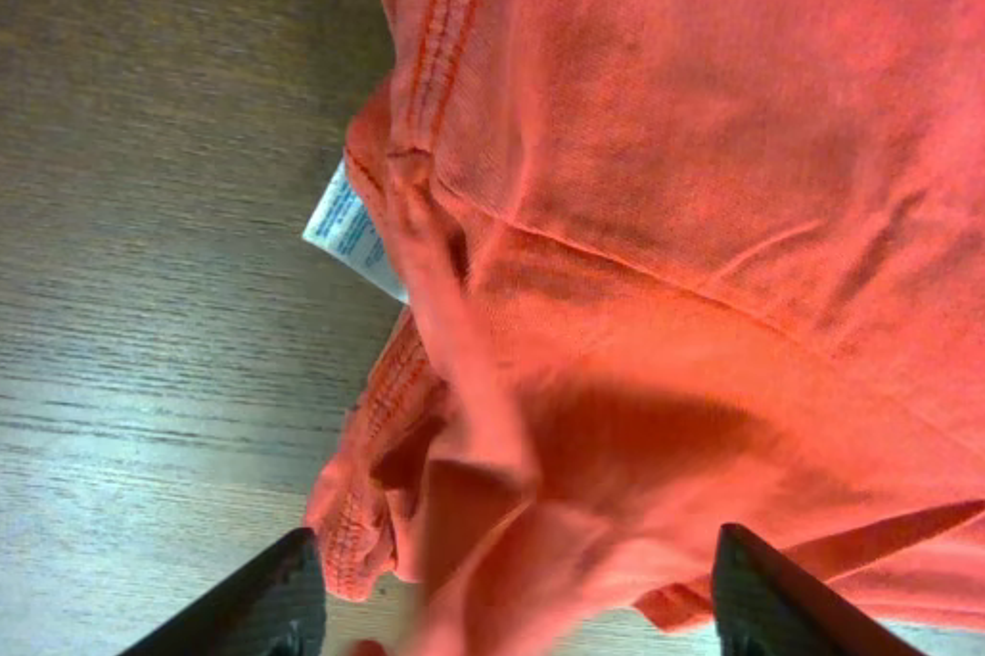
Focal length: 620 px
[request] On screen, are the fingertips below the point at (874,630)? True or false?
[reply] False.
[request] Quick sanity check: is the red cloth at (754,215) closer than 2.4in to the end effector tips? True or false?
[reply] False.
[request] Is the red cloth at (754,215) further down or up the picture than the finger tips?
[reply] Up.
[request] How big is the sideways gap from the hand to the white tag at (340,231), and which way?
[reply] Left: 45mm.
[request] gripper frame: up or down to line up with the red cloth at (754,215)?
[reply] Up.
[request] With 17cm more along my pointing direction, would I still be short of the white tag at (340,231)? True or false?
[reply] False.
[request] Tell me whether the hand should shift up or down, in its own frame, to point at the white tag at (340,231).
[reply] Up.
